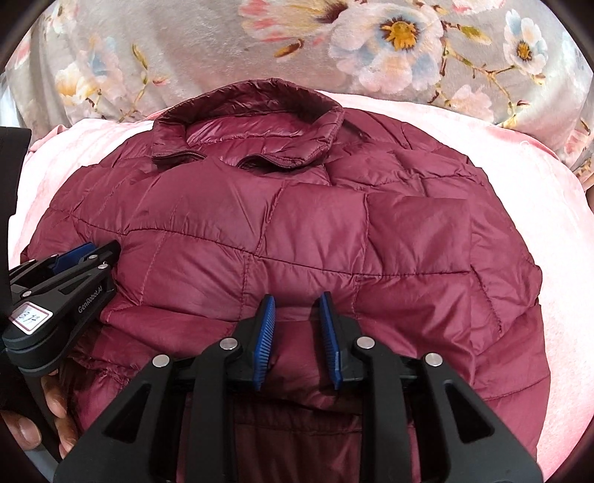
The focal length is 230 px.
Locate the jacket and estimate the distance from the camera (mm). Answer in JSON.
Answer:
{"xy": [316, 230], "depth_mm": 131}

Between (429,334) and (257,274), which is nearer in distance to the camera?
(429,334)

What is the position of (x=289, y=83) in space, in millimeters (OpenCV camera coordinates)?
(-8, -179, 215)

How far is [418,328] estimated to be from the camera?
0.095 m

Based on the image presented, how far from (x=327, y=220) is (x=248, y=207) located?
0.049 m

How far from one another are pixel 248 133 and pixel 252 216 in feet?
0.511

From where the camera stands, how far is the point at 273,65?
30.9cm

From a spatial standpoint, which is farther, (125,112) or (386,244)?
(125,112)

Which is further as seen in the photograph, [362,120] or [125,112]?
[125,112]

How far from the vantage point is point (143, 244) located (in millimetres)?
133

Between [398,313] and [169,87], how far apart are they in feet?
1.675

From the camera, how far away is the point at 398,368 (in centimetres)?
6.3

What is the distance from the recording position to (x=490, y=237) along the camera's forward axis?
114mm

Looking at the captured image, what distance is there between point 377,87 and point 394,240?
1.226ft

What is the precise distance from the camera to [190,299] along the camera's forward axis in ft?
0.374

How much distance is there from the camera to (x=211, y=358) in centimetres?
6.4

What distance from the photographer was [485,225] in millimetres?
119

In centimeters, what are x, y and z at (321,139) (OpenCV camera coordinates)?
(2.0, -8.4, 17.5)
